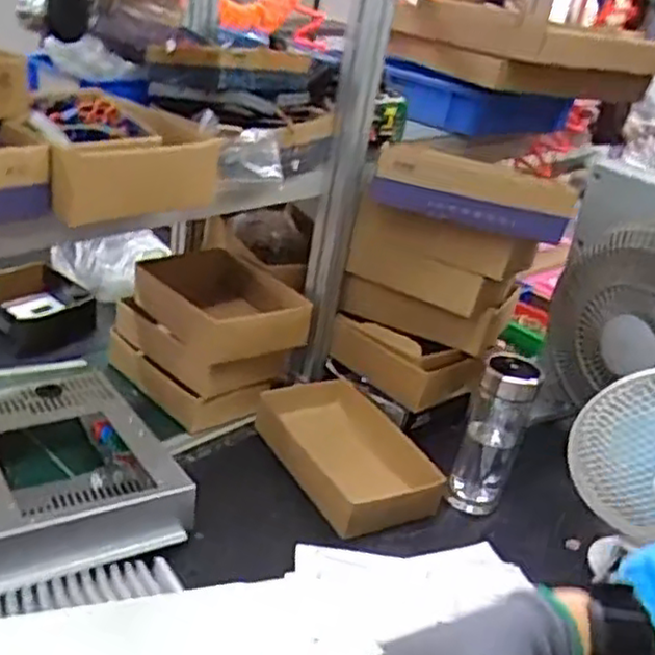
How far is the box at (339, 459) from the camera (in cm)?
103.5
